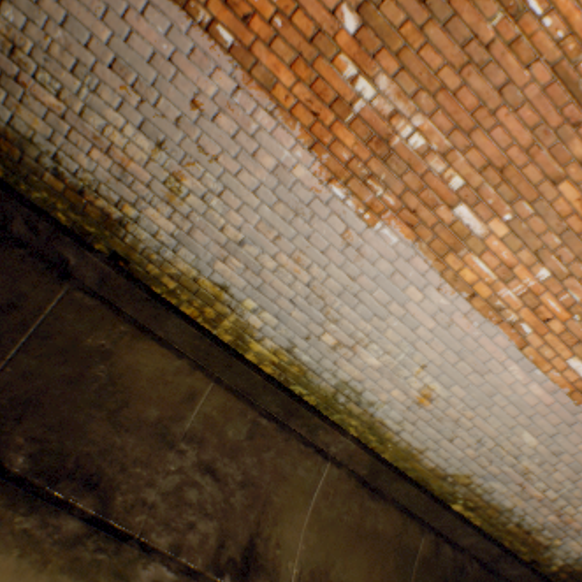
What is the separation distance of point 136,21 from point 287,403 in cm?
282

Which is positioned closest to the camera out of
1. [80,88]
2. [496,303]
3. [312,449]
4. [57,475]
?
[57,475]

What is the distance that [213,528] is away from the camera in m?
3.88

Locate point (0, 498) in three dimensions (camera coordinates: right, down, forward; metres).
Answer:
(-1.67, 1.21, 3.25)

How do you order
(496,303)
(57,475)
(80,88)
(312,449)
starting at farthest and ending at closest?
(312,449)
(496,303)
(80,88)
(57,475)

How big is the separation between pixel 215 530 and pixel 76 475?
1.04m

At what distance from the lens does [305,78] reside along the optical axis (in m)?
3.46

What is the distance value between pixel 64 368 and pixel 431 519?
3541 millimetres

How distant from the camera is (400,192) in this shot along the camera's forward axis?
372 centimetres

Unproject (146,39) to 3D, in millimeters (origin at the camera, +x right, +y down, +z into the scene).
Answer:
(-811, -1414, 3488)

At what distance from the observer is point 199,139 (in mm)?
3735

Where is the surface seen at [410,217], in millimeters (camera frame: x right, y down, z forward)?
(809, -471, 3789)

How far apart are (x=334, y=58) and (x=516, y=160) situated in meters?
1.24

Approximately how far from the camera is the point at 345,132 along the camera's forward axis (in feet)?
11.7

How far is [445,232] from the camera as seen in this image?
3808mm

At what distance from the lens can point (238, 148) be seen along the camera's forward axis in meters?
3.73

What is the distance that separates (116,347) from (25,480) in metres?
1.13

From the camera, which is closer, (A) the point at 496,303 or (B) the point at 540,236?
(B) the point at 540,236

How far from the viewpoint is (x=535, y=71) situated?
123 inches

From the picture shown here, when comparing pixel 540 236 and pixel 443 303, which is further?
pixel 443 303

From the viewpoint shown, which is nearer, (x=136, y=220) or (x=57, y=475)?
(x=57, y=475)

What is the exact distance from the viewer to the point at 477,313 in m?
4.09

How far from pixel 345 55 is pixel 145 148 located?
139 cm
